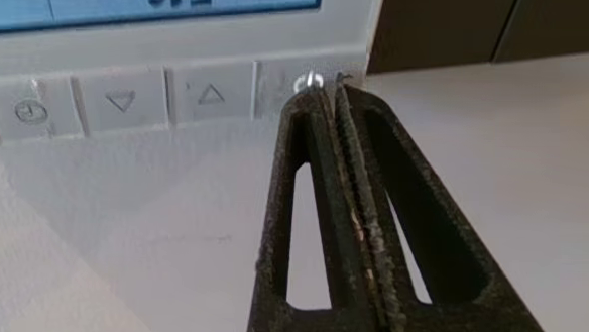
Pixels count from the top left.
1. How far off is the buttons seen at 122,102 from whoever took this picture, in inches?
About 4 in
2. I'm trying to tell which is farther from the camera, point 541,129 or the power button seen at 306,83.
Point 541,129
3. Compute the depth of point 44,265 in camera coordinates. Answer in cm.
About 17 cm
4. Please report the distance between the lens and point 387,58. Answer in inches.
About 5 in
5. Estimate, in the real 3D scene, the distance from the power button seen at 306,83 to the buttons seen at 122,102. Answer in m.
About 0.03 m
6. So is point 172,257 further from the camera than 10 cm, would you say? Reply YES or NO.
YES
